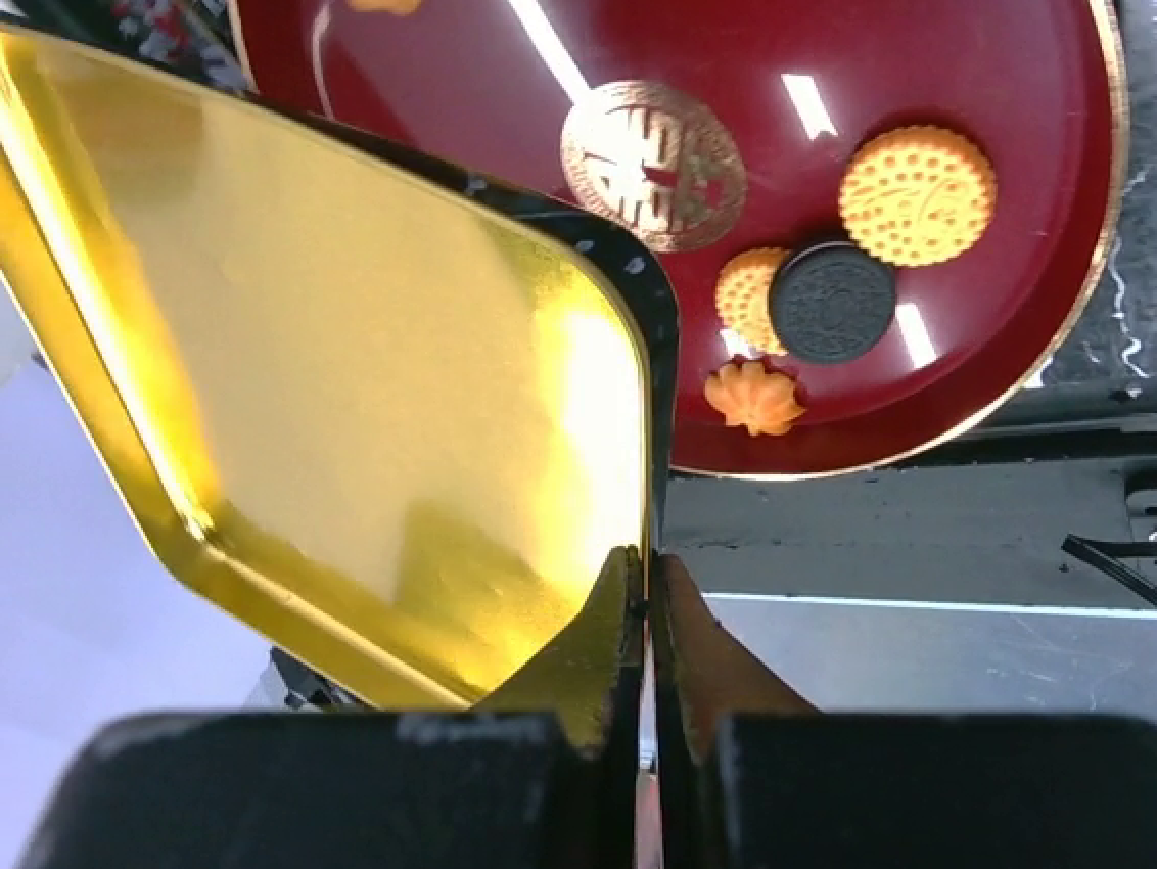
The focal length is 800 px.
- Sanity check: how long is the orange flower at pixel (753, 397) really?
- approx. 4.1 centimeters
